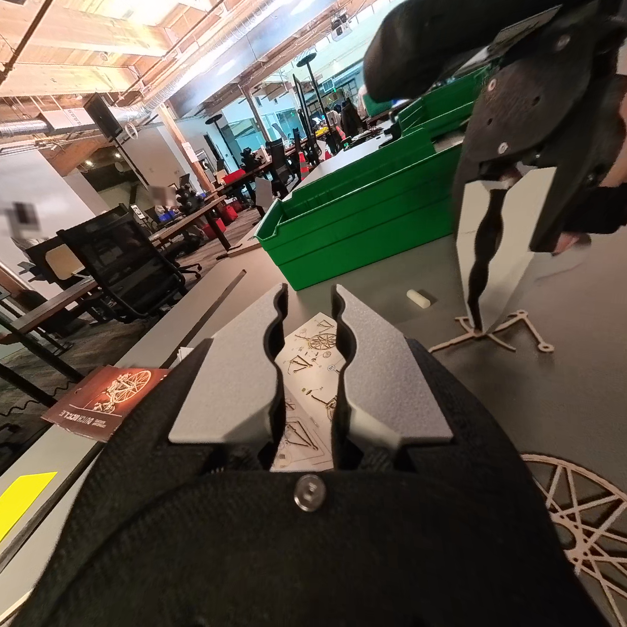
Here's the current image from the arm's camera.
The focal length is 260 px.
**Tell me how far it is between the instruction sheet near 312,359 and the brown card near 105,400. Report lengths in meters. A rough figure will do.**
0.29 meters

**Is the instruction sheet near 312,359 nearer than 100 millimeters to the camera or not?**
no

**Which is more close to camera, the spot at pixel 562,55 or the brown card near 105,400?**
the spot at pixel 562,55

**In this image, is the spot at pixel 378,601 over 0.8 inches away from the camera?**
yes

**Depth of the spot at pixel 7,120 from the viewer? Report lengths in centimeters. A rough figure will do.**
434 centimeters

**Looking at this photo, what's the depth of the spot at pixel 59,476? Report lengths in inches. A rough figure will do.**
11 inches

